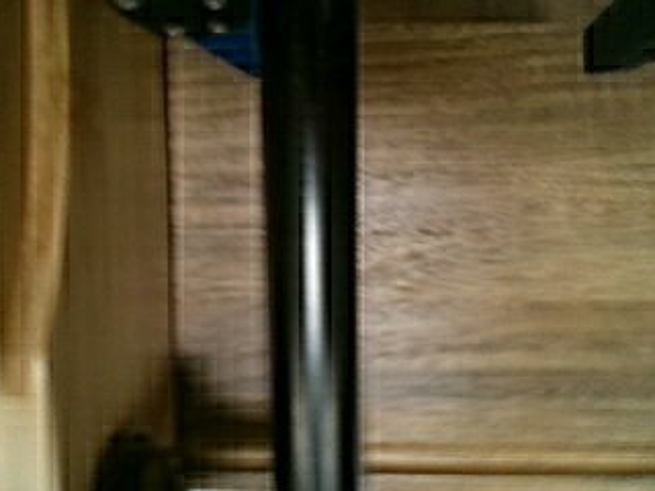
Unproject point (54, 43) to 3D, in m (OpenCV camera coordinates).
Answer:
(-0.053, -0.039, 0.121)

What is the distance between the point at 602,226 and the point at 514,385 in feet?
0.19

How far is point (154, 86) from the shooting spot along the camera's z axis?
7.34 inches

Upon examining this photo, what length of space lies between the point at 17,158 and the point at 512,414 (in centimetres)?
16.7

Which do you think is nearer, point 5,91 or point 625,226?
point 5,91

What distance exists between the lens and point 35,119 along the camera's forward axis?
0.391 ft

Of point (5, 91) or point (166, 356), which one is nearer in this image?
point (5, 91)

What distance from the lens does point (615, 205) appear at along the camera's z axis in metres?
0.20

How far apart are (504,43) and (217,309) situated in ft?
0.41

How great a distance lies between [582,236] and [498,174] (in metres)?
0.03

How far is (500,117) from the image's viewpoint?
7.91 inches

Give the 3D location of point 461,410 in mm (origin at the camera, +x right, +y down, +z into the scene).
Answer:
(44, 54, 210)

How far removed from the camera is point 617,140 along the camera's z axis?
201 mm

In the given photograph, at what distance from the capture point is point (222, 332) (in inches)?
8.25

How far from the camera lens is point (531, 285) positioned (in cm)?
20.6

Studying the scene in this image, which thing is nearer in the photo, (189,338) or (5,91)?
(5,91)

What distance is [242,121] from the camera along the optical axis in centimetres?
20.3

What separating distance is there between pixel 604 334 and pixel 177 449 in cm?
14.5

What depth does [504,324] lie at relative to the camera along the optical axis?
0.21m

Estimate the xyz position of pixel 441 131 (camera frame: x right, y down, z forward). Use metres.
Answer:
(0.036, -0.036, 0.202)

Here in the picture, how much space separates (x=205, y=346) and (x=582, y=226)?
12.8 centimetres
